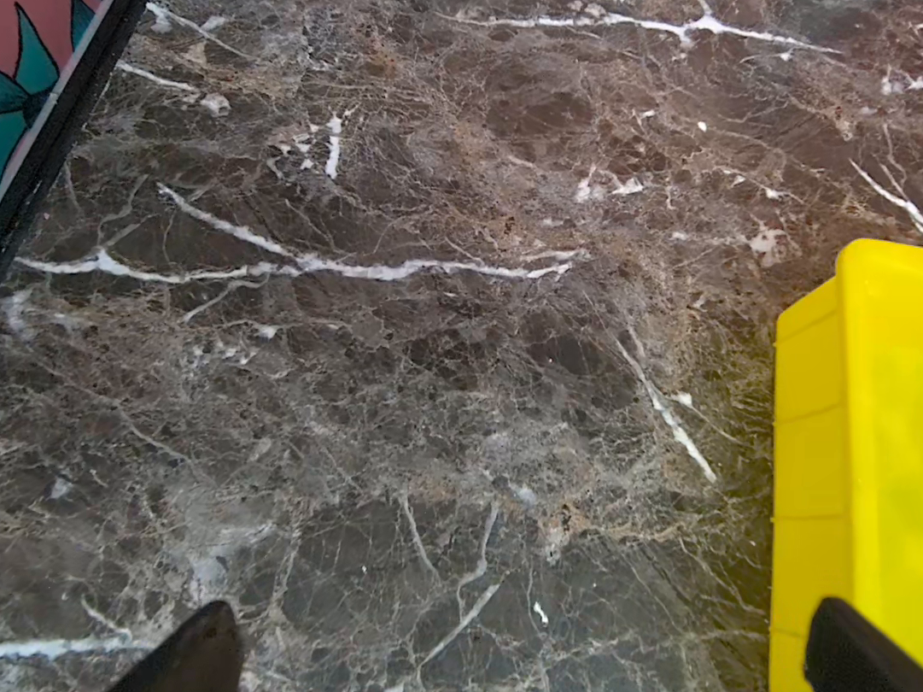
With respect to the gripper tips, the lateral displacement of the yellow bin @ x=813, y=429 is 0.140 m right.
From the viewpoint of this photo, the yellow bin @ x=813, y=429 is 0.271 m away.
